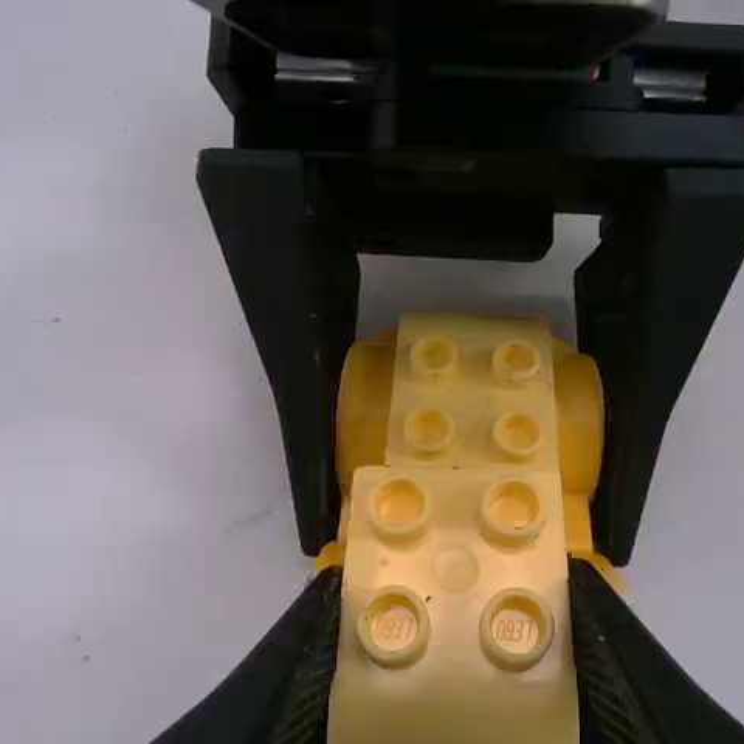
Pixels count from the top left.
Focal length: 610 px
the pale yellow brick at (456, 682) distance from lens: 8 cm.
